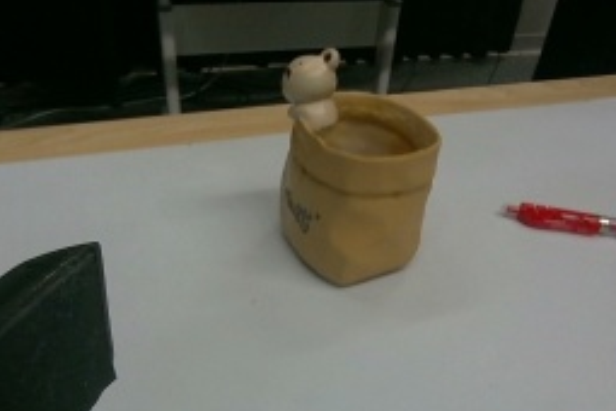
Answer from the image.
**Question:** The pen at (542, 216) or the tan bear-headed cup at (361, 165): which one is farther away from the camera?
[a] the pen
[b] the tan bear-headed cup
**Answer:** a

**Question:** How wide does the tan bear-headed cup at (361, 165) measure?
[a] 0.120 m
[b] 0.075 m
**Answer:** b

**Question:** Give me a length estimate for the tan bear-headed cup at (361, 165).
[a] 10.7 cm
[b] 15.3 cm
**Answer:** a

